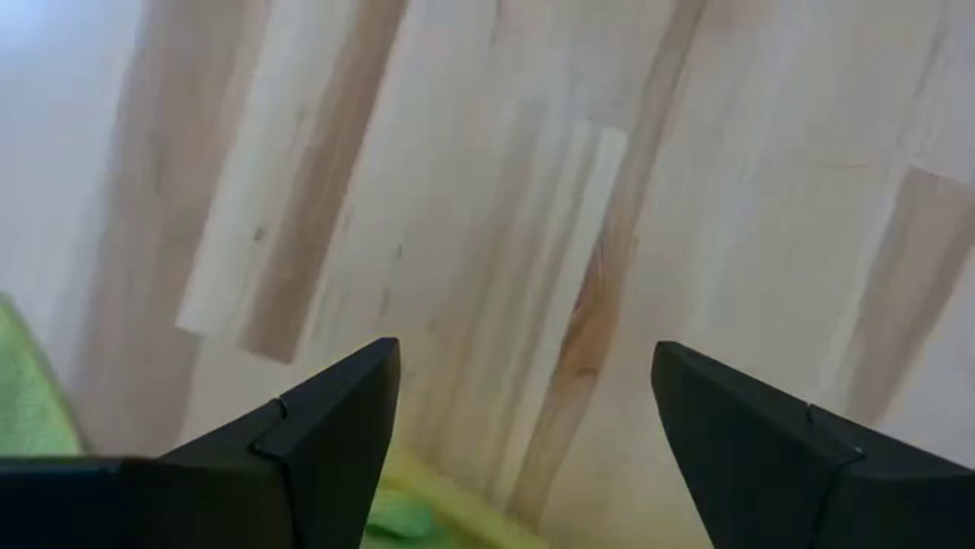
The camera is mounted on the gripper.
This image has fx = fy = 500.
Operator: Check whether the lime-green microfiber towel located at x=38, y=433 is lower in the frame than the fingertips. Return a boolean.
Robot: true
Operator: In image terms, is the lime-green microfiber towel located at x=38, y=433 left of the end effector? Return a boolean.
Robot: true
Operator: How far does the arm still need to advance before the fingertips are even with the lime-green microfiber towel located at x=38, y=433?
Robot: about 4.2 cm
